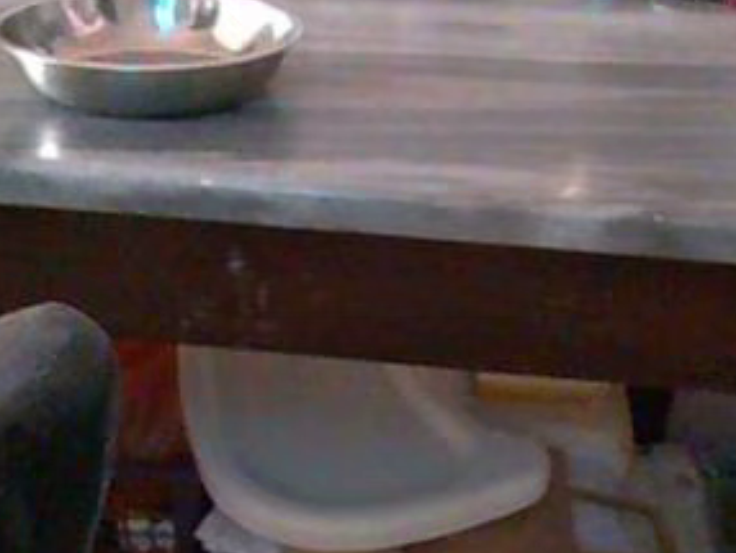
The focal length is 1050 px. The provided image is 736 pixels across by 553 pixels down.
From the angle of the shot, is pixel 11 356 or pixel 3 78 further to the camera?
pixel 3 78

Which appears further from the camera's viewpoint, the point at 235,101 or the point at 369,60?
the point at 369,60

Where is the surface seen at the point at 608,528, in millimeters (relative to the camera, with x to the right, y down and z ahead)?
(206, 216, 886)

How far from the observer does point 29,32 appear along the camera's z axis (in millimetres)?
481

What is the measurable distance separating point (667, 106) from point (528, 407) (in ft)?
1.657

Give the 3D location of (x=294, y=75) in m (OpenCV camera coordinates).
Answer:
(-0.036, -0.099, 0.516)

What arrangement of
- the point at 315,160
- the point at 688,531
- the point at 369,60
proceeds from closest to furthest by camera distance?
1. the point at 315,160
2. the point at 369,60
3. the point at 688,531

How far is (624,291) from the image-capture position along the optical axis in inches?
16.80

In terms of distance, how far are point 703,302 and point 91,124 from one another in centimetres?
26.6

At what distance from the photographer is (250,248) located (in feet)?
1.447

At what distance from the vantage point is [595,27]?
65.1 cm

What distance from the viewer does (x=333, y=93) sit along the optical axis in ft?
1.626

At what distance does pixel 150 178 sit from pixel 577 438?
2.120 ft

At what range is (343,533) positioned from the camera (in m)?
0.828

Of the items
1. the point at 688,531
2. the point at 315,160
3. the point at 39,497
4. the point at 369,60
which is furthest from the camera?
the point at 688,531

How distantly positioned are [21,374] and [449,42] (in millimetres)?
540

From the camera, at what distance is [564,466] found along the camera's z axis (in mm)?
937

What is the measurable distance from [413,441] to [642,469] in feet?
0.756

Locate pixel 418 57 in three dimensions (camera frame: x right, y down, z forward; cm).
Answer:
(2.7, -11.7, 55.8)

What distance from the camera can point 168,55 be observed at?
0.501m

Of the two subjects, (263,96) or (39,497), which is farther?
(263,96)

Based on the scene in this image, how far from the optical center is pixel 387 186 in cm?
40.1

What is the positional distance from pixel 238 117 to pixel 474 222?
4.96 inches
